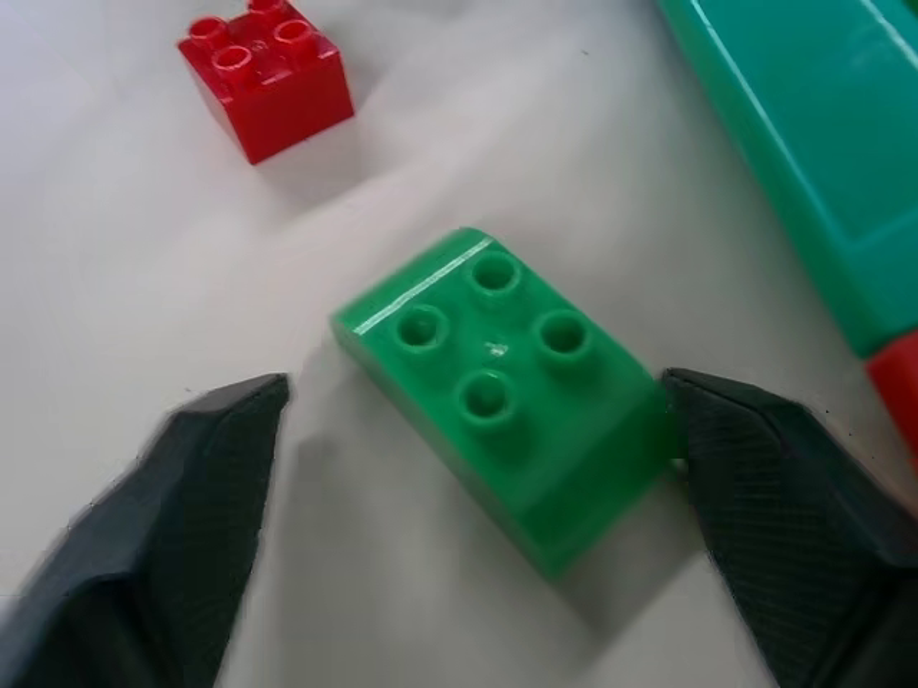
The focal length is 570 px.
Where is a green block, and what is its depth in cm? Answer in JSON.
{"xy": [540, 412], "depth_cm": 8.9}
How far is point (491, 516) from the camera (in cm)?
9.7
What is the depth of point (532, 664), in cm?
8.9
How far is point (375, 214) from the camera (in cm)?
13.7
